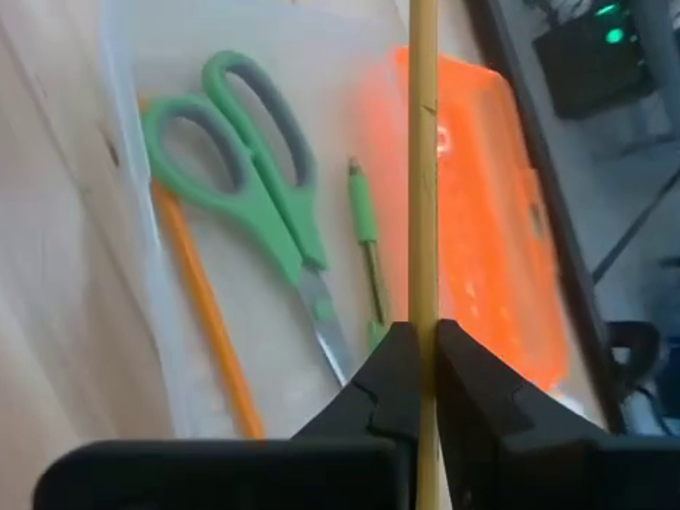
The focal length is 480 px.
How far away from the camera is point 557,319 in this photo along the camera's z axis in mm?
323

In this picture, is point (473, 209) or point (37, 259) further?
point (473, 209)

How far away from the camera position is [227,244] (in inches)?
7.93

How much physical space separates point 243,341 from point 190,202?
0.060 meters

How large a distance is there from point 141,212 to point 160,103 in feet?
0.136

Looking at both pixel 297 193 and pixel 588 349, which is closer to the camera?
pixel 297 193

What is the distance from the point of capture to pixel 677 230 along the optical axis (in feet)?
10.774

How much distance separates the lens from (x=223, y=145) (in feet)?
0.642

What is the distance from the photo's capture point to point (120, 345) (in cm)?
17.3

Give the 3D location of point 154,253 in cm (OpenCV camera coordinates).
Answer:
(-7.0, 0.0, 18.6)

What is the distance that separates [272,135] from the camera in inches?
8.87

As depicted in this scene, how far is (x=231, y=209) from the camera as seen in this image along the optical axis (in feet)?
0.625

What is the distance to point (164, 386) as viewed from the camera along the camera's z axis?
0.592ft

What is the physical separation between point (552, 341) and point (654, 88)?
2.591 m

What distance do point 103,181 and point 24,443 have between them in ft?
0.294

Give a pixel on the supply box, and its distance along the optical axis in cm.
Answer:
[329, 227], 23.1 cm

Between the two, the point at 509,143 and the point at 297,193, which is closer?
the point at 297,193

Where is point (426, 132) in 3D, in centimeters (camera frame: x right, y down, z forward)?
(2.1, -2.9, 11.3)

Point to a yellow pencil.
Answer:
(420, 168)
